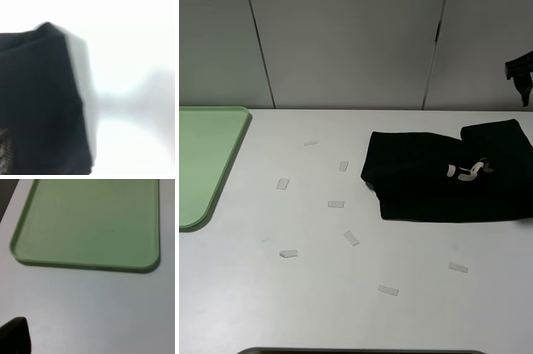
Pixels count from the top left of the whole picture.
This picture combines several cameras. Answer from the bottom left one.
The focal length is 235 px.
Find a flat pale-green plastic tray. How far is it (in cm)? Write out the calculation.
Pixel: (89, 225)
Edge pixels: (16, 226), (159, 226)
Size in the image = 159 − 16 = 143 px
Actual size ≈ 27.6 cm
Depth = focal length × actual size / size in the image = 235 × 27.6 / 143 = 45.4 cm
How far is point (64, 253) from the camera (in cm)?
43.4
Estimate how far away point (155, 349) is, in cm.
34.9
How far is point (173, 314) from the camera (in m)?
0.377
